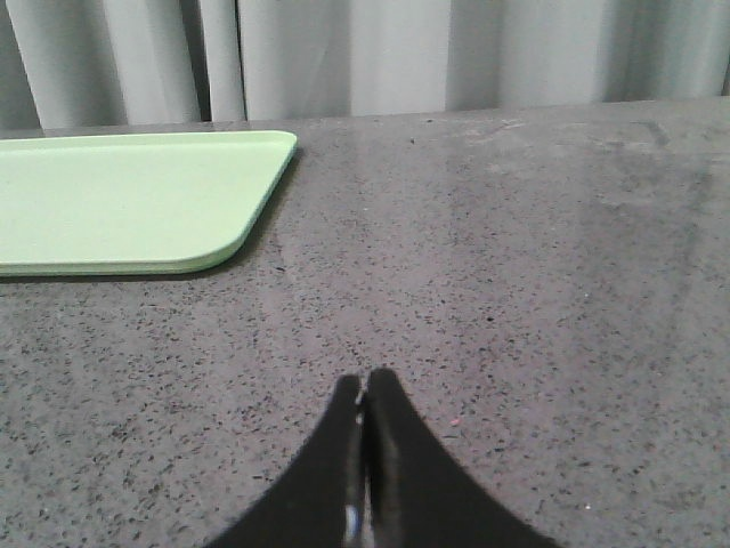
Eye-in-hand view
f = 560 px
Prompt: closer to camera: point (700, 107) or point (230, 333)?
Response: Point (230, 333).

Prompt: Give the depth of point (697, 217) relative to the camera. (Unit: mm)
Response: 354 millimetres.

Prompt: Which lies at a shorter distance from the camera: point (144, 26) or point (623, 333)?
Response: Point (623, 333).

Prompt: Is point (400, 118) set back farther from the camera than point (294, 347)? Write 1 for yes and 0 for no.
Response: 1

